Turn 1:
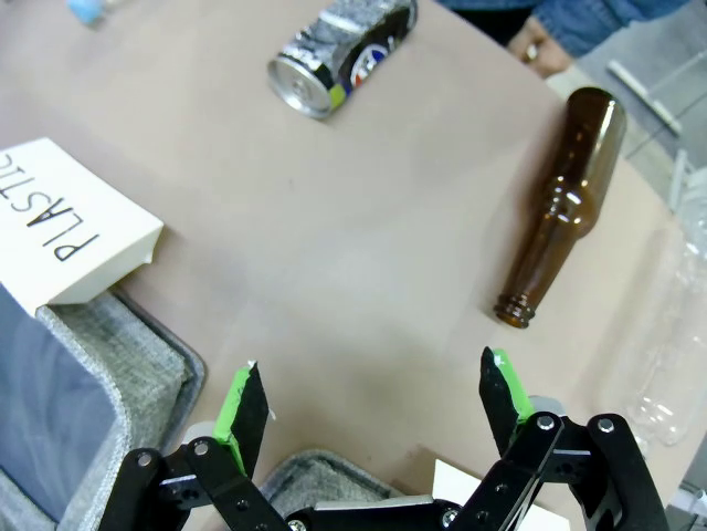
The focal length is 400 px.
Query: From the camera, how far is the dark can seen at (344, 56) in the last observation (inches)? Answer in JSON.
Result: {"result_in": 9.3}
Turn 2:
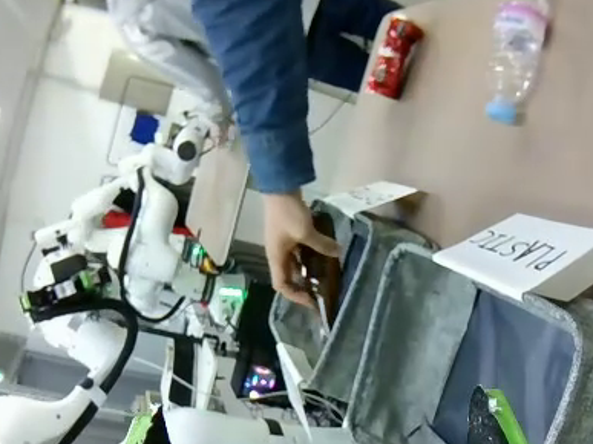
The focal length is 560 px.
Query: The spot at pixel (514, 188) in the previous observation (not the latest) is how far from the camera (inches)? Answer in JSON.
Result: {"result_in": 10.8}
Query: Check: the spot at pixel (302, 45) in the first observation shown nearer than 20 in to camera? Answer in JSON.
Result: {"result": true}
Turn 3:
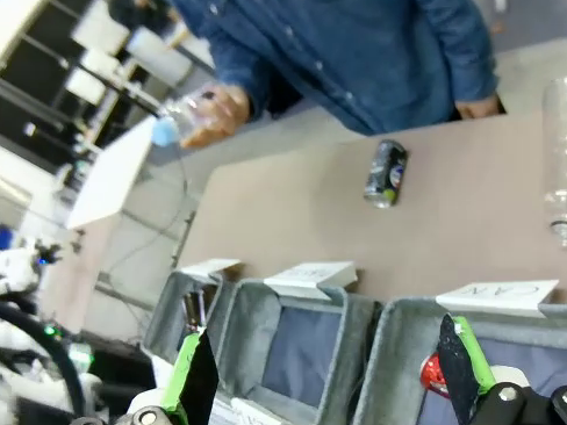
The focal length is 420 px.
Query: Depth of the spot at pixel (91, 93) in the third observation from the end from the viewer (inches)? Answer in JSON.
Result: {"result_in": 9.4}
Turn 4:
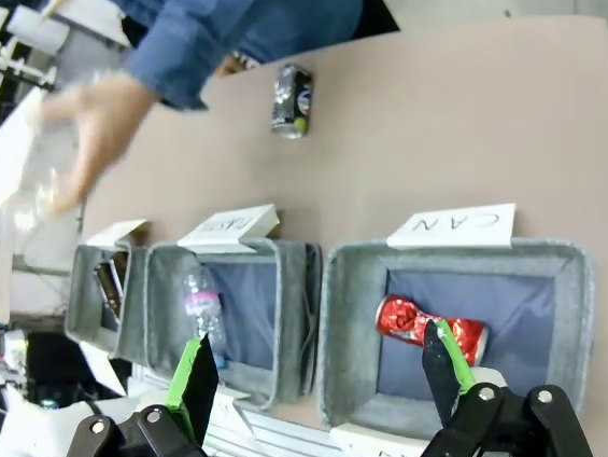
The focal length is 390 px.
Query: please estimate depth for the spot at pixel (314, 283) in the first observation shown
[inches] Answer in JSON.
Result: {"result_in": 9.8}
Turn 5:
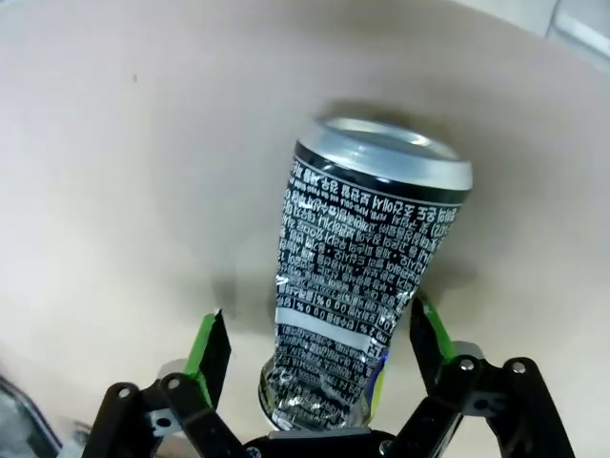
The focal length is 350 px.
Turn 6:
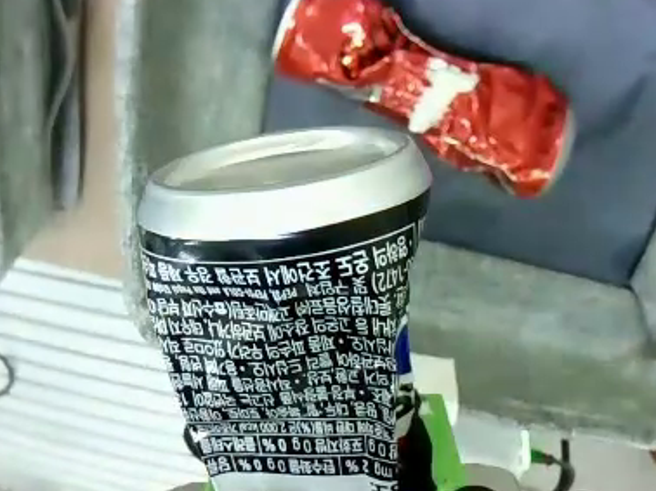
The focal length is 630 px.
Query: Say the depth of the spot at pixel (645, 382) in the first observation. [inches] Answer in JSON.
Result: {"result_in": 10.7}
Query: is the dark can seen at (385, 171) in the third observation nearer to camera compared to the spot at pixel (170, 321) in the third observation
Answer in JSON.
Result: {"result": true}
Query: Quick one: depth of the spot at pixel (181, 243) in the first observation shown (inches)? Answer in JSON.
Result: {"result_in": 9.4}
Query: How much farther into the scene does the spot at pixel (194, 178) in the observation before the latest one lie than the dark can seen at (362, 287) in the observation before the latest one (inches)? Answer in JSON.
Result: {"result_in": 1.1}
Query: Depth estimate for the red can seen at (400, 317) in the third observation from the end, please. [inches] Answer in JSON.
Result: {"result_in": 16.6}
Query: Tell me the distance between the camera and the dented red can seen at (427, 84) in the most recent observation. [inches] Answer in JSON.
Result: {"result_in": 9.7}
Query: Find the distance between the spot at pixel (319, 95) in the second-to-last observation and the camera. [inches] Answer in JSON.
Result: {"result_in": 4.2}
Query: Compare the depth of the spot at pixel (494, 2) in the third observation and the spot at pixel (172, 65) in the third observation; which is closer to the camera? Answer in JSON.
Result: {"result": "spot at pixel (494, 2) in the third observation"}
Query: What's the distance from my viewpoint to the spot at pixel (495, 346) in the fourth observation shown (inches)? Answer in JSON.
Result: {"result_in": 15.6}
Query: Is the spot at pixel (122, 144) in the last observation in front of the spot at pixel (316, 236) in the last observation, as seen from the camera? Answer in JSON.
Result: {"result": false}
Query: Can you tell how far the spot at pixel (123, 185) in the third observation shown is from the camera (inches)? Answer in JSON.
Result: {"result_in": 83.6}
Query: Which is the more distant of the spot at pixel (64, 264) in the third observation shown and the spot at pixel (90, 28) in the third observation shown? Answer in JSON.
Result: {"result": "spot at pixel (90, 28) in the third observation shown"}
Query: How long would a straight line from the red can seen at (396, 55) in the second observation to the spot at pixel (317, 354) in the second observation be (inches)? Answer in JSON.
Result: {"result_in": 18.2}
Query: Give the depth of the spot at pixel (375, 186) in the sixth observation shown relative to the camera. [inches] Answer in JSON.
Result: {"result_in": 3.8}
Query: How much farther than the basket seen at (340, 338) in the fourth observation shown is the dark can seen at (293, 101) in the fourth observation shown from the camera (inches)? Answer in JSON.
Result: {"result_in": 5.3}
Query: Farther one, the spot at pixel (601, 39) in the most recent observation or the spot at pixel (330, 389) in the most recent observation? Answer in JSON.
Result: {"result": "spot at pixel (601, 39) in the most recent observation"}
